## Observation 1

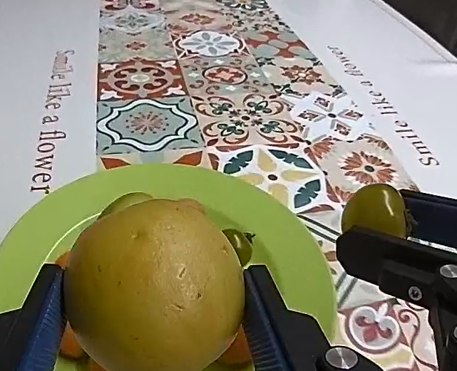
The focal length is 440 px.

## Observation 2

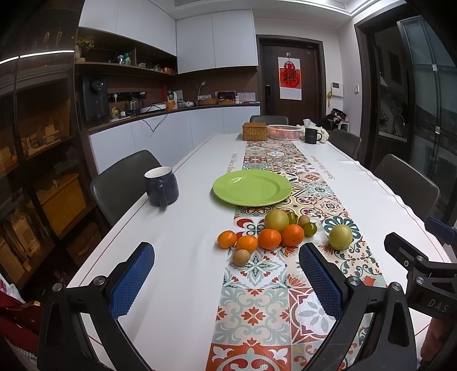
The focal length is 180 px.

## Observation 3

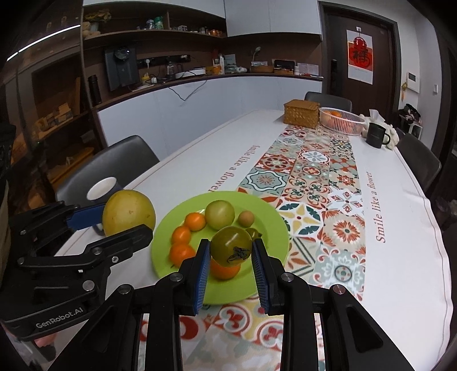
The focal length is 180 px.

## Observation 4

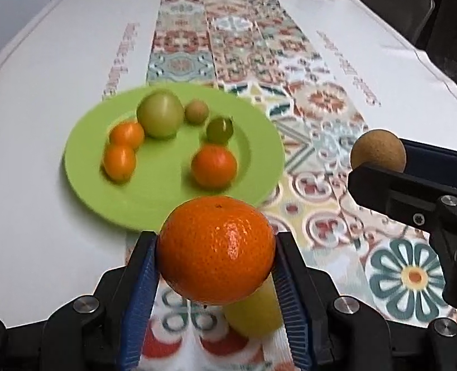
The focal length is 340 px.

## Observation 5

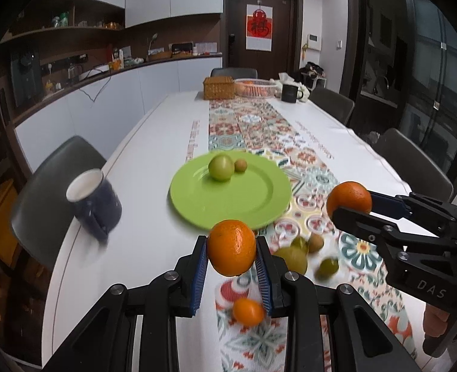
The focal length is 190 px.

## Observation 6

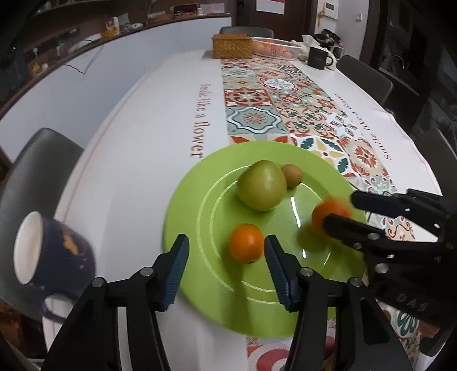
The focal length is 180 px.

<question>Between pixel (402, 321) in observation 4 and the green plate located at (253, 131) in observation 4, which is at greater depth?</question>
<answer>the green plate located at (253, 131) in observation 4</answer>
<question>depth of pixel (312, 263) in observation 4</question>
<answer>approximately 0.279 m</answer>
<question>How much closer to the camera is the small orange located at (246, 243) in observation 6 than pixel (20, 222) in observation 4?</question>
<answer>0.140 m</answer>
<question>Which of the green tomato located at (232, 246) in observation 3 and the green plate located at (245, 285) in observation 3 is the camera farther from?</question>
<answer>the green plate</answer>
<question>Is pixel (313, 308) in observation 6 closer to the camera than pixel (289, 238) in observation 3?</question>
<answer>yep</answer>
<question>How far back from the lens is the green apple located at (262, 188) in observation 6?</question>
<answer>approximately 0.154 m</answer>
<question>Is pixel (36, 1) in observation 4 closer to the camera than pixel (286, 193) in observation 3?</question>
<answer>nope</answer>
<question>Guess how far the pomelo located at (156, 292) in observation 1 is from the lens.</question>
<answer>approximately 0.093 m</answer>
